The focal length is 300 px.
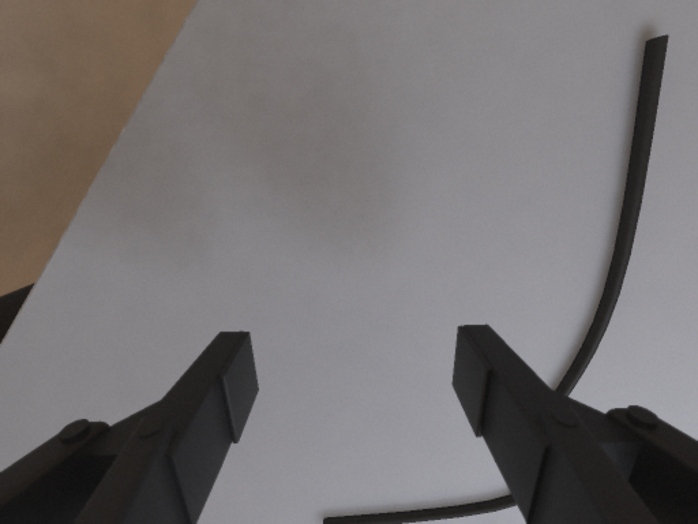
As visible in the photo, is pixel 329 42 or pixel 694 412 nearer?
pixel 329 42

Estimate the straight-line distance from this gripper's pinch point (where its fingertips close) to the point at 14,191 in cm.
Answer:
68.7

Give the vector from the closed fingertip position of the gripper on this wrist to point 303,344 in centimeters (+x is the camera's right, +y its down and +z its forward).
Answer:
(-2.6, 1.2, 6.0)

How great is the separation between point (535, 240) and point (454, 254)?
3.8 cm

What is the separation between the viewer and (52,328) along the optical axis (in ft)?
0.510

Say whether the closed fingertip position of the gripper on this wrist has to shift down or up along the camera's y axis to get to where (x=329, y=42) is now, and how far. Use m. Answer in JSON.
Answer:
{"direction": "up", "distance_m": 0.117}

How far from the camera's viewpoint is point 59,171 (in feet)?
1.762

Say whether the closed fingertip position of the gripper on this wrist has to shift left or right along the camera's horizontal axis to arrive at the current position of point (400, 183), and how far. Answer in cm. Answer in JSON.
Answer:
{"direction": "right", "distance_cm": 2.1}

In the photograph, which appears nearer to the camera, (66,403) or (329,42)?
(329,42)

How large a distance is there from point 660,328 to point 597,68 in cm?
13.6

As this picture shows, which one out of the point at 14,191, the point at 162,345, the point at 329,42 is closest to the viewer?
the point at 329,42

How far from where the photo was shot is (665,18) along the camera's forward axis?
0.375 ft

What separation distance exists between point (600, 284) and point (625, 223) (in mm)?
33

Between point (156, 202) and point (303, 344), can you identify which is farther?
point (303, 344)

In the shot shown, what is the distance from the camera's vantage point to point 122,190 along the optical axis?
0.133 meters

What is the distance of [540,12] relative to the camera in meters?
0.113

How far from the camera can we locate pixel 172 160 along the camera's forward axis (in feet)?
0.424

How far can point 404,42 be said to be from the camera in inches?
4.57

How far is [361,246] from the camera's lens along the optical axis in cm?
14.3

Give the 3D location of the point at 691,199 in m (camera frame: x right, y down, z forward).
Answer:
(0.157, -0.028, 0.137)

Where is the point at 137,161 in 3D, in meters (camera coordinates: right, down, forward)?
(-0.092, -0.043, 0.129)

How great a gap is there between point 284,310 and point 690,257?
0.202 meters

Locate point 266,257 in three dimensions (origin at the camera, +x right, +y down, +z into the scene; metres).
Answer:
(-0.040, -0.002, 0.144)

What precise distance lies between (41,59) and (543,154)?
587mm

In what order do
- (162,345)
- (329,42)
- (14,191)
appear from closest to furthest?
(329,42) → (162,345) → (14,191)

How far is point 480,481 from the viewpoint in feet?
0.641

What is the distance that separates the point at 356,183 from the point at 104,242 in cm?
12.2
